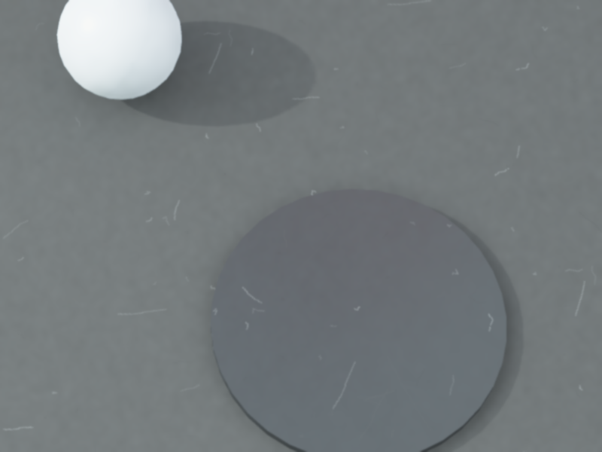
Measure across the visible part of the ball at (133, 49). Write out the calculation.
True size: about 4.1 cm
Edge pixels: (59, 49), (180, 49)
Size in pixels = 180 - 59 = 121 px
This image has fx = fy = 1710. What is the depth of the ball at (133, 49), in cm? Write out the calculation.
Depth = focal length * true size / size in pixels = 1710 * 4.1 / 121 = 57.9 cm
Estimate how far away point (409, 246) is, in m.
0.582
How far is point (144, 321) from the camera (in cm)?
57.1
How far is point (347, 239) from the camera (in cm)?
58.2
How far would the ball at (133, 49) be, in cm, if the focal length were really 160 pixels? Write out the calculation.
Depth = focal length * true size / size in pixels = 160 * 4.1 / 121 = 5.4 cm
